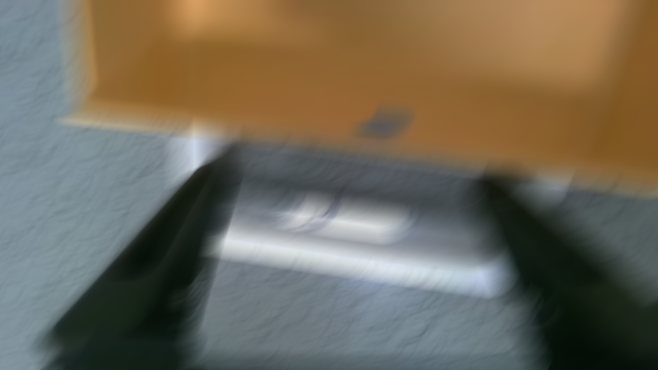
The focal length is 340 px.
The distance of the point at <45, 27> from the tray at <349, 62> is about 15 centimetres.
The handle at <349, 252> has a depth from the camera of 17 centimetres.
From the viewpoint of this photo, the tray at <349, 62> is 14 centimetres away.
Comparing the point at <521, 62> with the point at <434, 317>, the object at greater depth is the point at <434, 317>.
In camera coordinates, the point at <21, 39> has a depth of 16 centimetres.
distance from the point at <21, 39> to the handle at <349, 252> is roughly 19 centimetres
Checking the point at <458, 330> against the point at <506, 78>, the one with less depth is the point at <506, 78>.
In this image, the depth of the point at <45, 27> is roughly 16 centimetres.
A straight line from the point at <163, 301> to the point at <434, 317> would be 16 centimetres long.
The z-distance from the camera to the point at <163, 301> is 7 centimetres.
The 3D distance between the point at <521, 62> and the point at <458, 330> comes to 15 centimetres.
